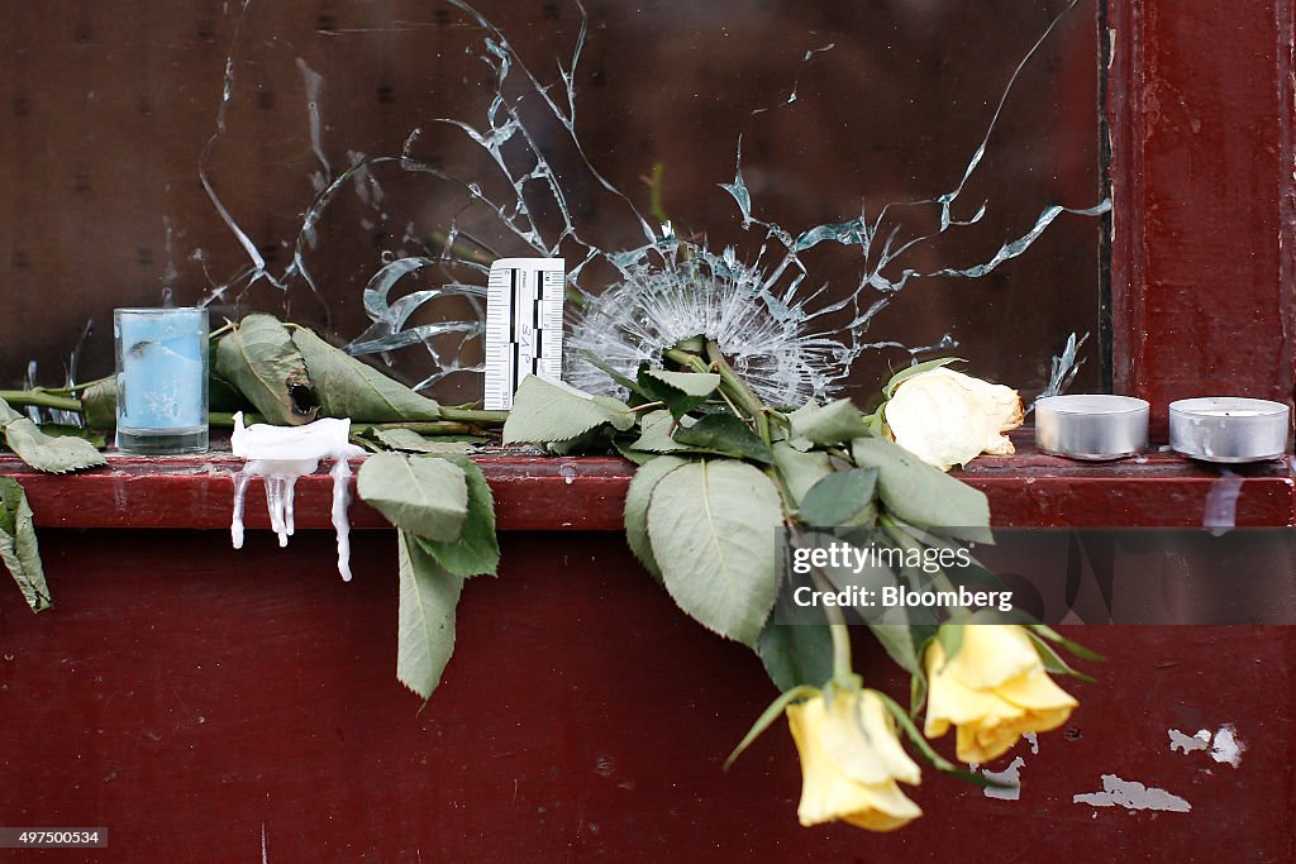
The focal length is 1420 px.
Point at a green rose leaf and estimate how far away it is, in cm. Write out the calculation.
Location: (718, 544)
Edges: (701, 462), (738, 640)
Span in pixels = √((738 - 701)² + (640 - 462)²) = 182 px
Actual span ≈ 5.7 cm
Depth = focal length · actual span / span in pixels = 1420 · 5.7 / 182 = 44.5 cm
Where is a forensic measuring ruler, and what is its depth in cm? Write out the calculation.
Location: (523, 324)
Edges: (506, 409), (535, 258)
Span in pixels = √((535 - 506)² + (409 - 258)²) = 154 px
Actual span ≈ 6.2 cm
Depth = focal length · actual span / span in pixels = 1420 · 6.2 / 154 = 57.2 cm
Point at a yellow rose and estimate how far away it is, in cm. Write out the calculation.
Location: (991, 692)
Edges: (928, 691), (1078, 703)
Span in pixels = √((1078 - 928)² + (703 - 691)²) = 150 px
Actual span ≈ 4.2 cm
Depth = focal length · actual span / span in pixels = 1420 · 4.2 / 150 = 39.8 cm
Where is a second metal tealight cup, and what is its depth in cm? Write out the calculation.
Location: (1091, 426)
Edges: (1035, 425), (1146, 426)
Span in pixels = √((1146 - 1035)² + (426 - 425)²) = 111 px
Actual span ≈ 3.9 cm
Depth = focal length · actual span / span in pixels = 1420 · 3.9 / 111 = 49.9 cm
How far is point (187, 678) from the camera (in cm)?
51.0
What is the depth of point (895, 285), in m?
0.586
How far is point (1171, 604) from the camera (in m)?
0.500
